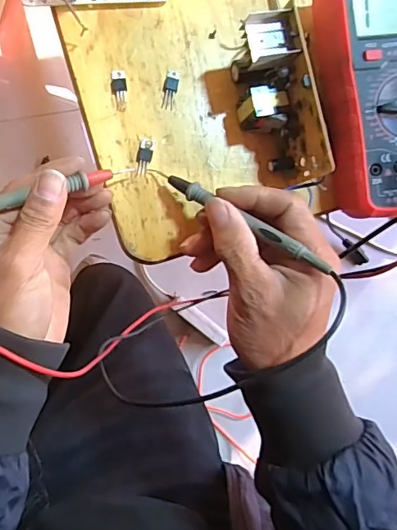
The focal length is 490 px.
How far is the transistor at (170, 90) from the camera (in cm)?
36.8
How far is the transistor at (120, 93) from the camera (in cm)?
36.3
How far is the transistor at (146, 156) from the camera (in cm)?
36.1
